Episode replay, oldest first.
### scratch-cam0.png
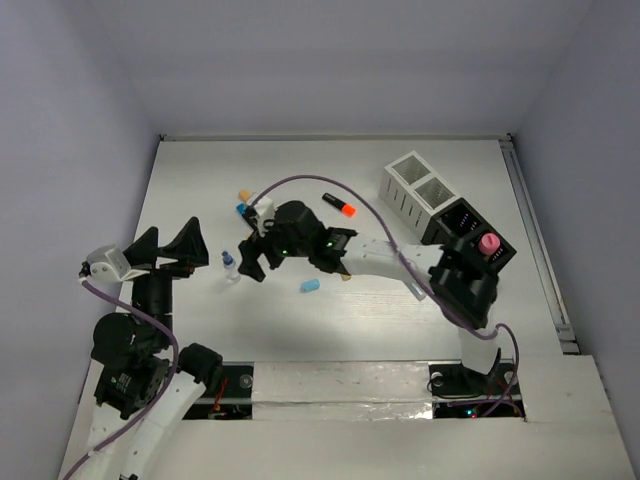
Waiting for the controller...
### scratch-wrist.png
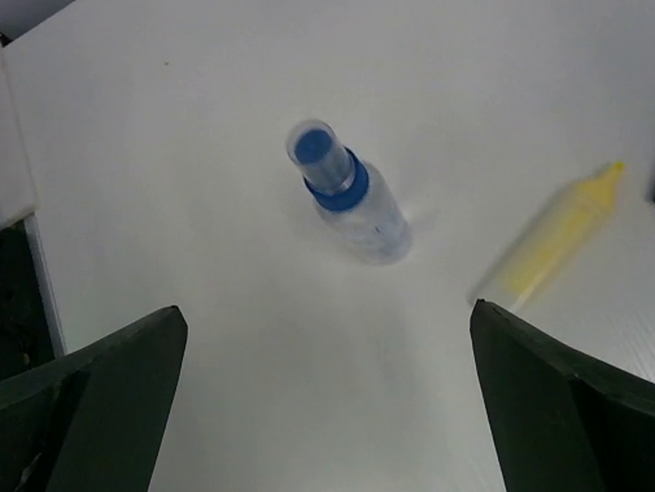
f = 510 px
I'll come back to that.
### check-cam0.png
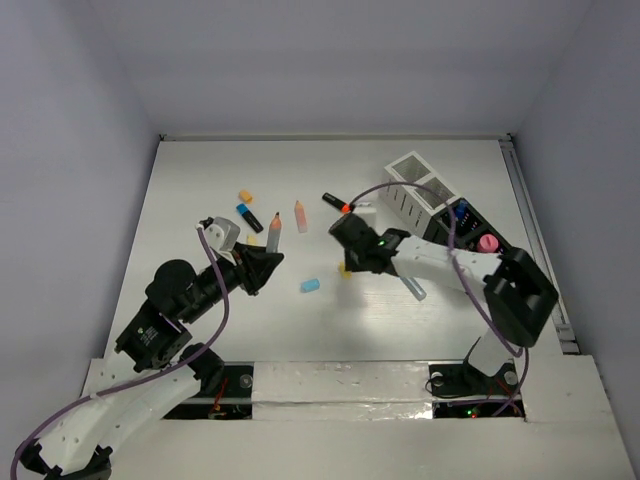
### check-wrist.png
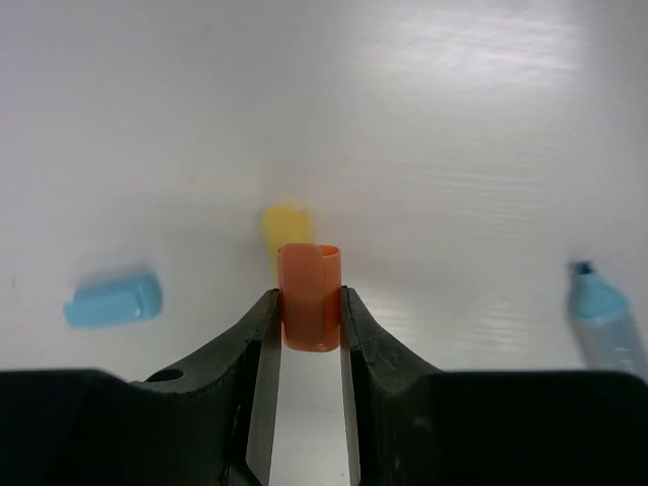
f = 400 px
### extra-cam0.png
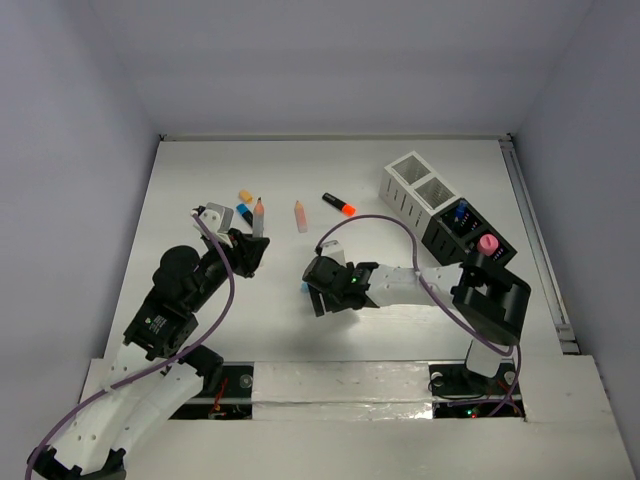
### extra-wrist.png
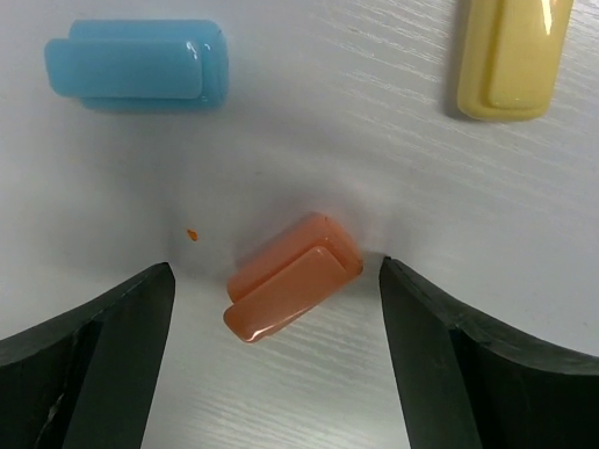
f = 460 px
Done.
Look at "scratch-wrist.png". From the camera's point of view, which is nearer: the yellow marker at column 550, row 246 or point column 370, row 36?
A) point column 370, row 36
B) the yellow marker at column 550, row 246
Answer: B) the yellow marker at column 550, row 246
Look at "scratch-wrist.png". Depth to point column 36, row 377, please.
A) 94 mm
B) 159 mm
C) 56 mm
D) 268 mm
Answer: A) 94 mm
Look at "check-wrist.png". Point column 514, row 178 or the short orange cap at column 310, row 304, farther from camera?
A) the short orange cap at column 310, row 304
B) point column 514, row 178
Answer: B) point column 514, row 178
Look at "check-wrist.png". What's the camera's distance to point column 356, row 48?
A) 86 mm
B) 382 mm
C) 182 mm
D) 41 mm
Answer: C) 182 mm
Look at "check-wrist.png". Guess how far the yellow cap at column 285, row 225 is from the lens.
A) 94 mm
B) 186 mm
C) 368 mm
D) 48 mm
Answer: B) 186 mm
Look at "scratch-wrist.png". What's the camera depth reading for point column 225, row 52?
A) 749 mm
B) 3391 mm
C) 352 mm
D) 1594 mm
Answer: C) 352 mm
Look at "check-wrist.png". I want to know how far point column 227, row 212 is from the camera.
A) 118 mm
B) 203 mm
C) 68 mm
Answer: B) 203 mm
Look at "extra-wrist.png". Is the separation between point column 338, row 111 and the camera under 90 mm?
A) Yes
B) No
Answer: B) No
